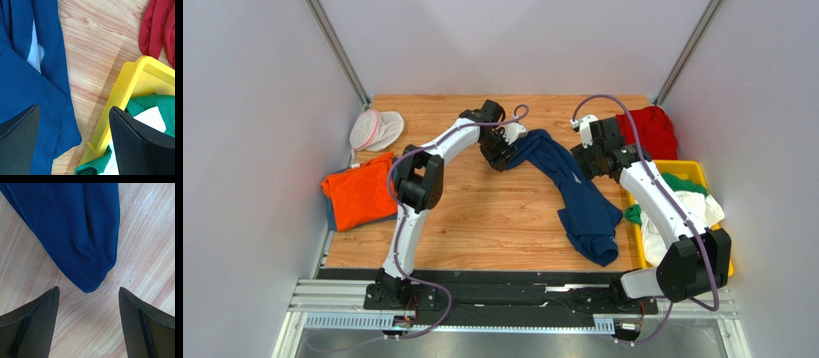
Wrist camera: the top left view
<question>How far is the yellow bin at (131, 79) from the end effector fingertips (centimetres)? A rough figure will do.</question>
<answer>Distance is 16 centimeters.</answer>
